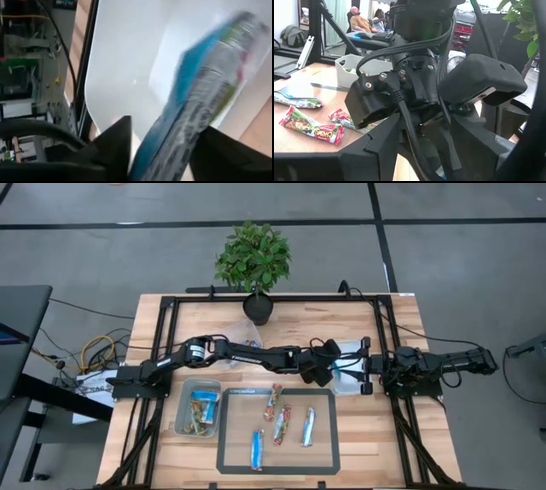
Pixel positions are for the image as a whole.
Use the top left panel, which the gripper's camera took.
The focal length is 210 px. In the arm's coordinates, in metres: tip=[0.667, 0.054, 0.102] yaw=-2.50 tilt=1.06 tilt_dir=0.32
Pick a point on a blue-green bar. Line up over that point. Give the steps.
Blue-green bar: pixel (202, 94)
Going straight down, the gripper lands at: (253, 110)
Gap right in the picture: about 0.032 m (as if seen from straight overhead; perspective puts the point's pixel left of the landing spot)
Gap up in the picture: about 0.020 m
Picture right, in the arm's axes = (cos(yaw), sin(yaw)) = (cos(-2.50), sin(-2.50)) = (-0.801, -0.598)
Picture up, in the arm's axes = (-sin(yaw), cos(yaw)) = (0.598, -0.801)
Move = gap right * picture right + gap up * picture up = 0.032 * (-0.801, -0.598) + 0.020 * (0.598, -0.801) = (-0.014, -0.035) m
Target = tip + move = (0.667, 0.054) + (-0.014, -0.035) = (0.653, 0.019) m
Distance to move = sqrt((-0.014)^2 + (-0.035)^2) = 0.038 m
Lined up already (within 0.02 m)? 0.038 >= 0.02, so no
